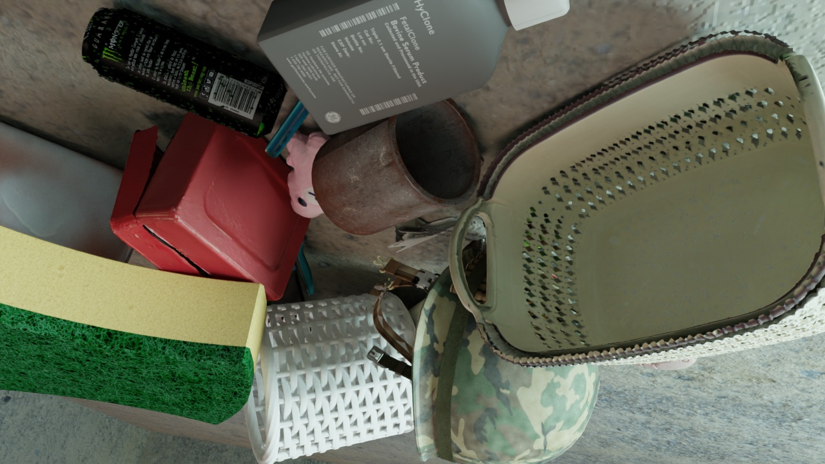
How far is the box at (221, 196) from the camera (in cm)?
54.2
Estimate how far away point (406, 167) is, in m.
0.423
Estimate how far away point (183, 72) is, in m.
0.412
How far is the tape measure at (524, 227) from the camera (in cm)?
54.1
